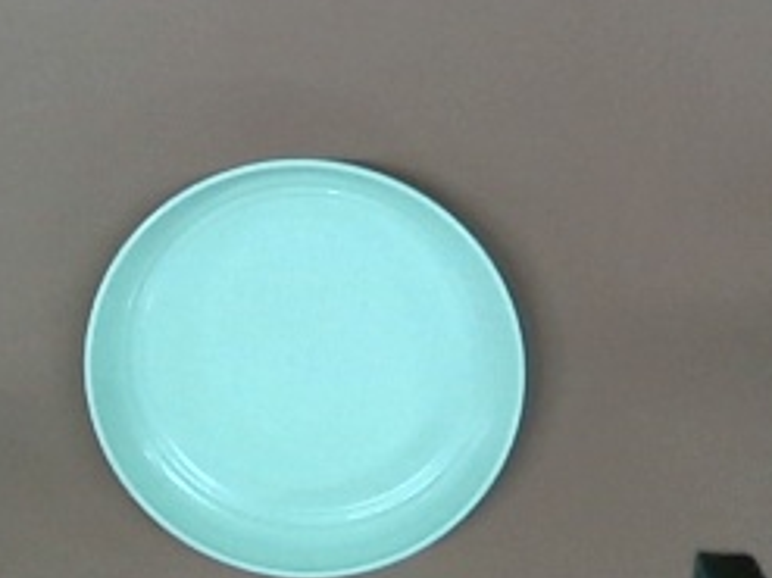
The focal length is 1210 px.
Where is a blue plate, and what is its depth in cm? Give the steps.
Position in the image: (304, 338)
Edge pixels: (85, 368), (523, 368)
Span in the image = 523 - 85 = 438 px
True span: about 19.9 cm
Distance = focal length * true span / span in the image = 1210 * 19.9 / 438 = 55.0 cm
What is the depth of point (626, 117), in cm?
54.6
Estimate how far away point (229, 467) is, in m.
0.574
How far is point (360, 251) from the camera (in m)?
0.554
